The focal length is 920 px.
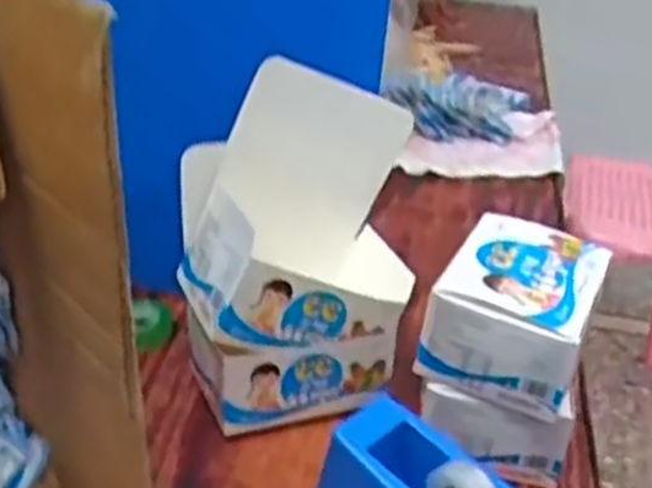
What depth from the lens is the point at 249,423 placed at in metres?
0.716

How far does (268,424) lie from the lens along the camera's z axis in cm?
72.3

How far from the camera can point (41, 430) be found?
623mm

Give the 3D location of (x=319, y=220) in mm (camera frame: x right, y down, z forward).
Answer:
(-5, -21, 799)

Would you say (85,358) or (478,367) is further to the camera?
(478,367)

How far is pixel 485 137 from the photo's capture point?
52.57 inches

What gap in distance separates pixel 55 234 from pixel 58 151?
58mm

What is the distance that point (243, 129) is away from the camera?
745 millimetres

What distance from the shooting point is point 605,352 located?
2.092 m

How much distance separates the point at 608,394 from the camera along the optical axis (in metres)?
1.845

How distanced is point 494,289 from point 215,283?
0.207 meters

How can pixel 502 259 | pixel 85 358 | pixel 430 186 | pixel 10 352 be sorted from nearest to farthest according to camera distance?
pixel 85 358
pixel 10 352
pixel 502 259
pixel 430 186

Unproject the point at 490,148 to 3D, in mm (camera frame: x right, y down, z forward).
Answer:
(239, -138, 1351)

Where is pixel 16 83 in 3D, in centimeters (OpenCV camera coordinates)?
(-15.2, -7.9, 45.0)

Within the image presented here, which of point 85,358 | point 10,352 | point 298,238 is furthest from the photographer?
point 298,238

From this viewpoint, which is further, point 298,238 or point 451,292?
point 298,238

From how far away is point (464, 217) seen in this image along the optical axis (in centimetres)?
110.6

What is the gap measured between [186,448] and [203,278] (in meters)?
0.130

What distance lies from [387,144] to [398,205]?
35.2 cm

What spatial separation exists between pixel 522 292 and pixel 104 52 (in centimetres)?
37.4

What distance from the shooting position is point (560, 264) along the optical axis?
0.705 meters

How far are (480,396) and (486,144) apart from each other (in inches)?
28.70
